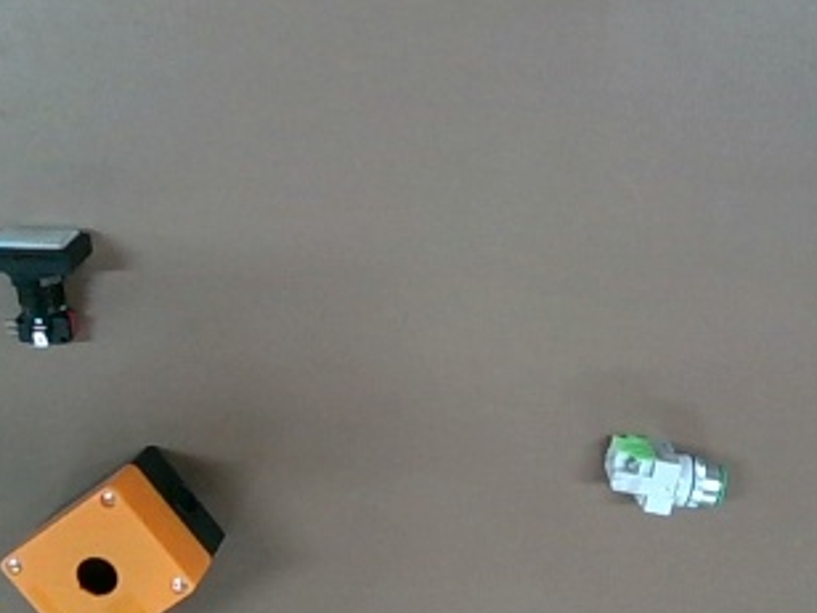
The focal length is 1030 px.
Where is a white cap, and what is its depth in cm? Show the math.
Position in the image: (33, 279)
Edge pixels: (33, 226), (33, 346)
Size in the image = 346 - 226 = 120 px
True size ≈ 6.5 cm
Distance = focal length * true size / size in the image = 1030 * 6.5 / 120 = 55.8 cm
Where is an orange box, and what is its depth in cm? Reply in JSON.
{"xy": [118, 547], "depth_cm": 52.9}
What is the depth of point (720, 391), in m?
0.578
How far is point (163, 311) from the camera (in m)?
0.569
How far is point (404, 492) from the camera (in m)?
0.591
